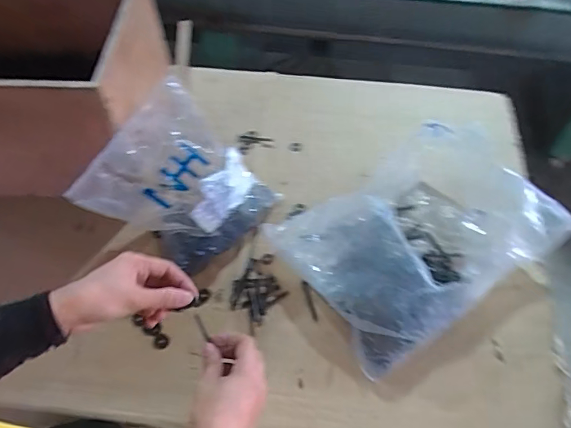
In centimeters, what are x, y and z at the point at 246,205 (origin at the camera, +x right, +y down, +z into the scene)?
(-5.9, -1.2, 68.7)

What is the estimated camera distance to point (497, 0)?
50.97 inches

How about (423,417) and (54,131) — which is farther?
(54,131)

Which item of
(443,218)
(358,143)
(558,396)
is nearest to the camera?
(558,396)

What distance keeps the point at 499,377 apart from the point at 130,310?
1.543 feet

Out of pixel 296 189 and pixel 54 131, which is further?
pixel 296 189

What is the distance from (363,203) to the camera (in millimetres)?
646

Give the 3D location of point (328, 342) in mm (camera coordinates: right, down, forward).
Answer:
(60, 178, 623)

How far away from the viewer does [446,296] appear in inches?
22.71

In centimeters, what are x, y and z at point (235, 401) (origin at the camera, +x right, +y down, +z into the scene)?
(-4.7, 17.9, 43.6)

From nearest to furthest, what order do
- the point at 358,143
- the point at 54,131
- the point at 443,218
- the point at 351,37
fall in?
the point at 54,131, the point at 443,218, the point at 358,143, the point at 351,37

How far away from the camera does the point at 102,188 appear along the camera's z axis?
632 millimetres

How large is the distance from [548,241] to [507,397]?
0.728 ft

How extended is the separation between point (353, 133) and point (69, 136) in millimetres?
466

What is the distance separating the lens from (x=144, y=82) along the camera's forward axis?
669mm

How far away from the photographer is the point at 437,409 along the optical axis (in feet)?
1.864

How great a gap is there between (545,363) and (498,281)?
0.123 metres

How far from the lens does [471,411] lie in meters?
0.565

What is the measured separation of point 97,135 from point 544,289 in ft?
2.197

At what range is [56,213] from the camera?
0.792 metres

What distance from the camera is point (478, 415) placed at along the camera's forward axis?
0.562 m

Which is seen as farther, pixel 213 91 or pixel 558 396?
pixel 213 91

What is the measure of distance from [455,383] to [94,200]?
542mm
